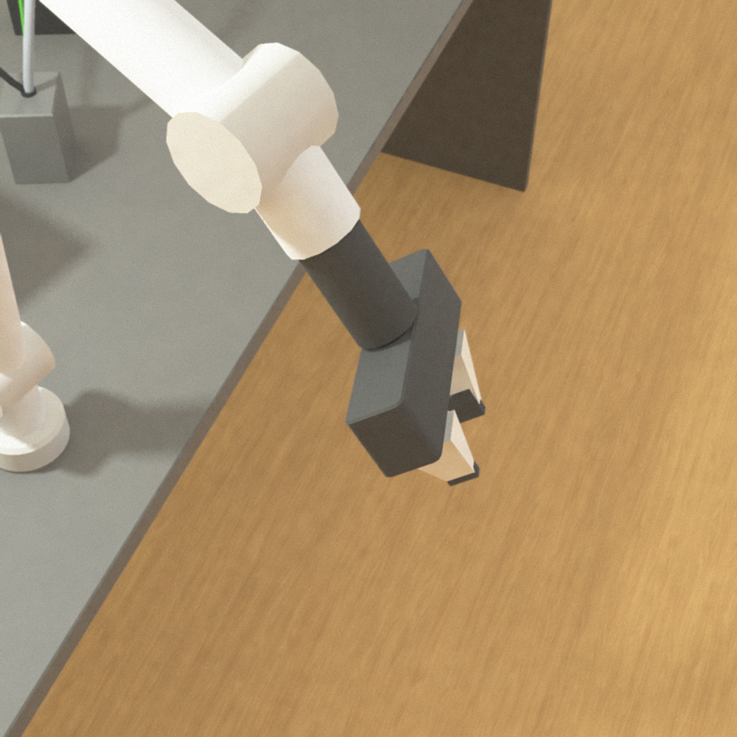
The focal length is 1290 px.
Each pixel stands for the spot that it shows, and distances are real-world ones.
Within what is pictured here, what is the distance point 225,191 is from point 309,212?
4.5cm

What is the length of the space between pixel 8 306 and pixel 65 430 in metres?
0.187

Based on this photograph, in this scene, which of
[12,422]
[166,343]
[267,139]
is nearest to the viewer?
[267,139]

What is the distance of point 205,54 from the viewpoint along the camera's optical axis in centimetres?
65.3

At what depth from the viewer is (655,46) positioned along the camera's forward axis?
277.6 cm

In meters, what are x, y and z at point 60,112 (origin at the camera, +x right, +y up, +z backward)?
(-0.338, 0.281, -1.413)

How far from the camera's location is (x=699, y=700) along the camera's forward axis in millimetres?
1823

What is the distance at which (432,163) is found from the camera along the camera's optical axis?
2522 mm

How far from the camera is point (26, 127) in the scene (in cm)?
138.2

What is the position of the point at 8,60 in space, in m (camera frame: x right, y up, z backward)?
(-0.444, 0.379, -1.586)

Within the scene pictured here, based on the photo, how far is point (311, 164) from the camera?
66.7cm

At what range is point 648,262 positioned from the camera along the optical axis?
236.6cm

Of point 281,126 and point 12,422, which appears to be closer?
point 281,126

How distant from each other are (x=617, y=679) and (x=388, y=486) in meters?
0.463

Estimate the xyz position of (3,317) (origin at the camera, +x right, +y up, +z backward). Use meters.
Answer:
(-0.300, 0.042, -1.057)

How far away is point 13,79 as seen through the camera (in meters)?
1.372

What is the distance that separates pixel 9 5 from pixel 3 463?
2.204 ft

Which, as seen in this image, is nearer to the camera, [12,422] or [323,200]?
[323,200]

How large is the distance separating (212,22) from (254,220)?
36.6 cm

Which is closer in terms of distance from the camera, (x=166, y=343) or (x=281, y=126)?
(x=281, y=126)

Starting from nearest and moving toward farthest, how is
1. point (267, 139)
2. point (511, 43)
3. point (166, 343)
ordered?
point (267, 139)
point (166, 343)
point (511, 43)

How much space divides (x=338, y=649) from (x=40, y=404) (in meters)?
0.831

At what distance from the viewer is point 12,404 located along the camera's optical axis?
3.692ft
